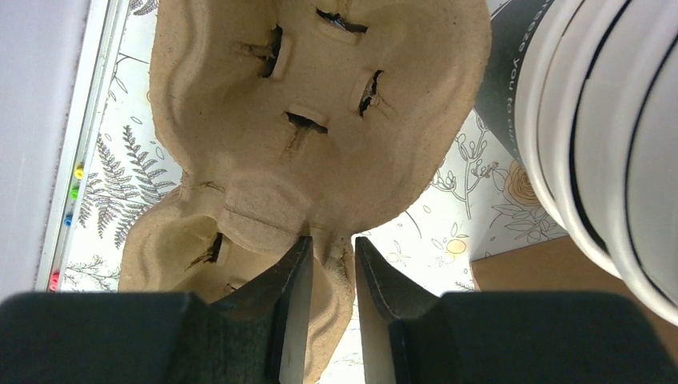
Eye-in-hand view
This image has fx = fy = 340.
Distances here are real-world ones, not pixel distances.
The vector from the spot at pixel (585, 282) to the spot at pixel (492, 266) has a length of 5.0 centimeters.
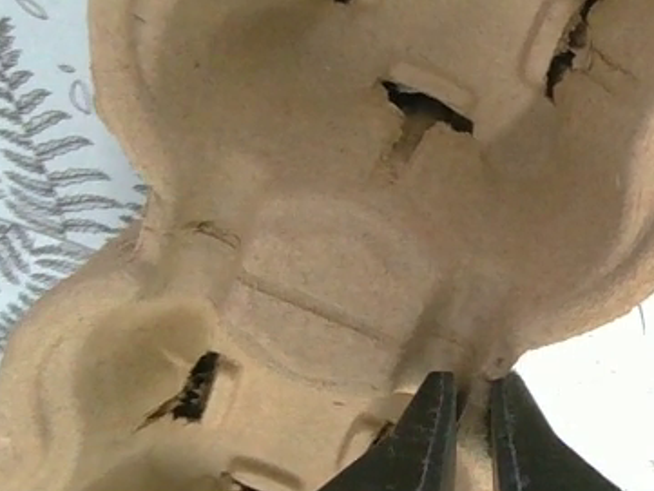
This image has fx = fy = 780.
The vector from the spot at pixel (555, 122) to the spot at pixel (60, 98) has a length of 13.9 centimeters.
